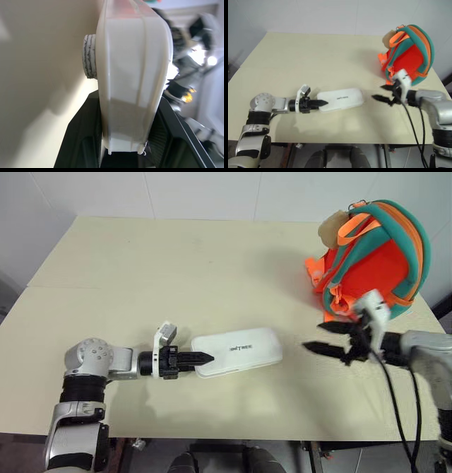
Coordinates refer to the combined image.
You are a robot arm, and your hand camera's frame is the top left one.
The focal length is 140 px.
Checking: how far is the box located at (129, 70) from my camera right now?
(A) 4 inches
(B) 2 inches
B
Checking: how far is the surface at (48, 106) from my camera right now?
(A) 2 inches
(B) 1 inch
(C) 4 inches
(D) 7 inches
C
what's the real distance the surface at (48, 106) to the surface at (174, 118)
(A) 3 inches
(B) 2 inches
A
